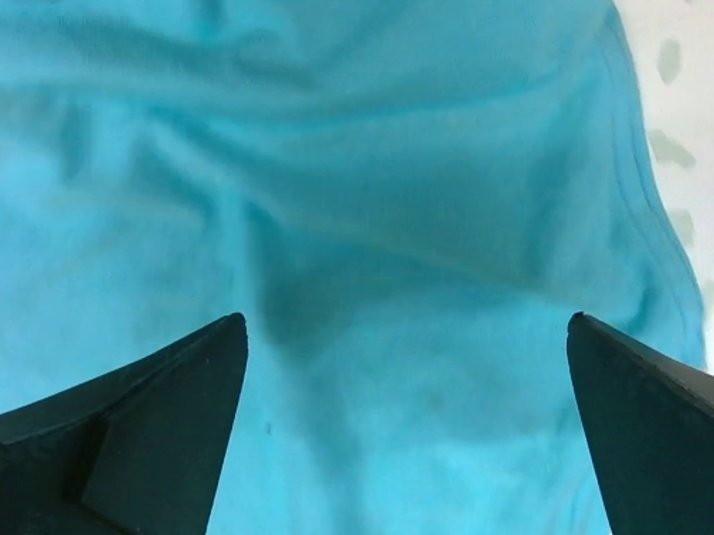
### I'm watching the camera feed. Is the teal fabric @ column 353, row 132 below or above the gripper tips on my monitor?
Above

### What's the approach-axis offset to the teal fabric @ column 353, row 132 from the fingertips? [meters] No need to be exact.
0.04 meters

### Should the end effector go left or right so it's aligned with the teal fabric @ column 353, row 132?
Left

